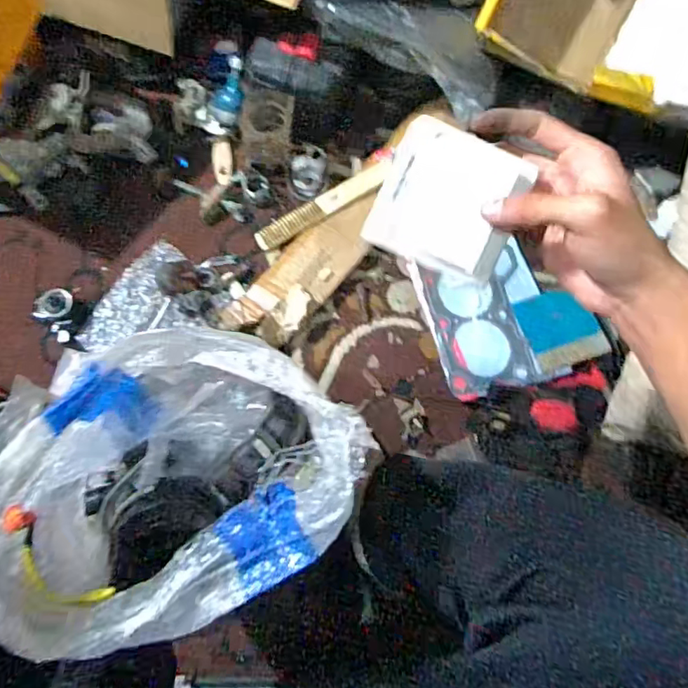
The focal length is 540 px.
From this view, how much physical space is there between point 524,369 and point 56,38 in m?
0.781

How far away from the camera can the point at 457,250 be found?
0.355 meters

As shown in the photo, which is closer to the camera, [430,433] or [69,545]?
[69,545]

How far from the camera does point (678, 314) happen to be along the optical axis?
13.48 inches

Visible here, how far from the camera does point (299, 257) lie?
777mm

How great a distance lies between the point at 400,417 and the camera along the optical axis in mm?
761

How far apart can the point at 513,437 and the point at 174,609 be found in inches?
19.81

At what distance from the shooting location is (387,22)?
26.40 inches

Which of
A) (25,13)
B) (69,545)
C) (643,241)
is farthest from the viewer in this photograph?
(25,13)

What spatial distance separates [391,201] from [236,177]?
0.521 m

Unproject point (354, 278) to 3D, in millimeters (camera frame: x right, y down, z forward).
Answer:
(11, -102, 790)

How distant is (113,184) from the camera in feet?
2.463

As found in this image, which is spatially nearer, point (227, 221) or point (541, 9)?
point (541, 9)

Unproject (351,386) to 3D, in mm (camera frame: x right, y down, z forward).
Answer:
(4, 47, 768)

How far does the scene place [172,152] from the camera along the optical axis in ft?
2.528

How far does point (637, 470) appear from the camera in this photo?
731mm

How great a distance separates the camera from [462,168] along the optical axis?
1.128ft

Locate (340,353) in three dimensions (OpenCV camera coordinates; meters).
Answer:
(-0.010, 0.005, 0.773)

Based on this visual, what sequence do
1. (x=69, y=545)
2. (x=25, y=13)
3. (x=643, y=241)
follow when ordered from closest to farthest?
(x=643, y=241) < (x=69, y=545) < (x=25, y=13)

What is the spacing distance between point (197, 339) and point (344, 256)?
0.403 m

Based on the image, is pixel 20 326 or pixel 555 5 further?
pixel 20 326

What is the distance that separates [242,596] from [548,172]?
0.337 m

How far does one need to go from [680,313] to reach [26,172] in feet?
2.598
